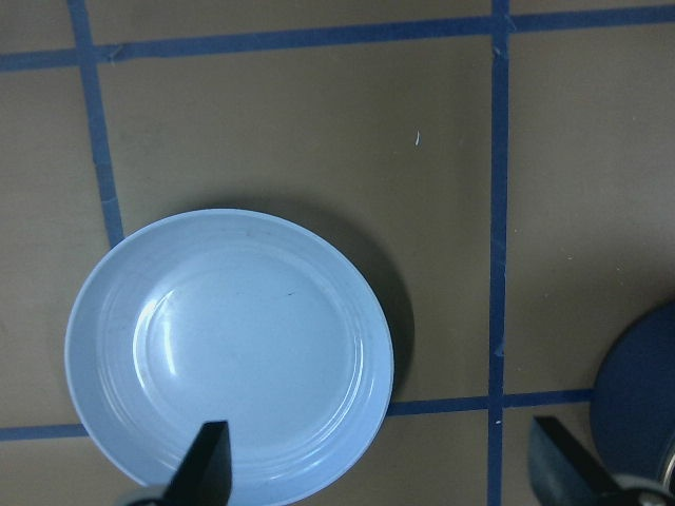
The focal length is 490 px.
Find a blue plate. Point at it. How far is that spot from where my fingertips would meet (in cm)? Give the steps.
Where the fingertips would meet: pixel (375, 429), depth ≈ 16.0 cm
Blue plate: pixel (227, 349), depth ≈ 32.0 cm
Ahead = object depth − fingertip depth = 32.0 − 16.0 = 16.0 cm
Right of the fingertips ≈ -8.5 cm
Down from the fingertips ≈ 0.5 cm
Total distance = √(ahead² + right² + down²) = √(16.0² + (-8.5)² + 0.5²) = 18.1 cm
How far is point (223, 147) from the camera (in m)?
0.294
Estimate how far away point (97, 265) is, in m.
0.311
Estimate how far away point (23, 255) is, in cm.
30.9
